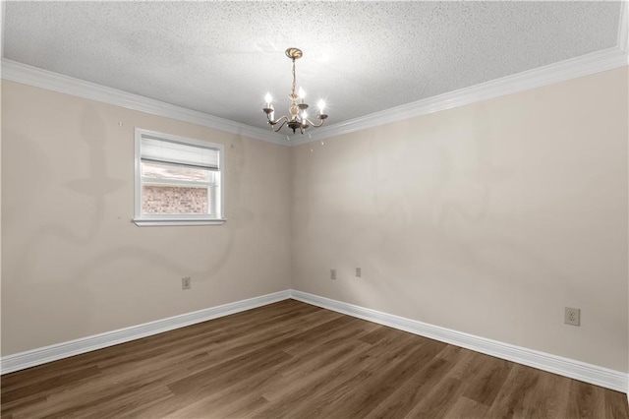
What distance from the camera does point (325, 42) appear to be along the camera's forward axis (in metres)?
2.21

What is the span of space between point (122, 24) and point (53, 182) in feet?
5.30

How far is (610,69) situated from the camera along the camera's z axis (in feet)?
7.69

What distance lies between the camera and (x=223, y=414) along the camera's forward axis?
77.9 inches

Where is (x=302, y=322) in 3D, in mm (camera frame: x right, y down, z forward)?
(-146, 1342, 3686)

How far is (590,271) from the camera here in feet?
7.85

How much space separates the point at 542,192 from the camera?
2.61 meters

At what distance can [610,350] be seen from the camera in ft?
7.58

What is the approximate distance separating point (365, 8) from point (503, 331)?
9.39 ft

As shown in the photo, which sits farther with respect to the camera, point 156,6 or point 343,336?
point 343,336

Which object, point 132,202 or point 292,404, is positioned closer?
point 292,404

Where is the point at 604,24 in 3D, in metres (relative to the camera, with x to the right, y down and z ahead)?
(1.88, -1.20, 2.01)

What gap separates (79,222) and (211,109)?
1789mm

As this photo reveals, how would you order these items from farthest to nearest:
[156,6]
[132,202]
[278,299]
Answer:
[278,299], [132,202], [156,6]

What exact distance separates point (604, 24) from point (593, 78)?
20.9 inches

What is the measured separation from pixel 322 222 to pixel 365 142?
125cm

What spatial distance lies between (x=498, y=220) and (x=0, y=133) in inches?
169

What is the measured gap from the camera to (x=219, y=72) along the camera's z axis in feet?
8.77

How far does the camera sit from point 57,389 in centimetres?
225

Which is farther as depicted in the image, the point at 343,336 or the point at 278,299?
the point at 278,299

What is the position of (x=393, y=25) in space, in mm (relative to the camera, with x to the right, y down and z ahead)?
(518, -1206, 2023)

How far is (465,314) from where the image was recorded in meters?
3.03

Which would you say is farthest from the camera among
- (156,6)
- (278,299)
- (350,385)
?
(278,299)
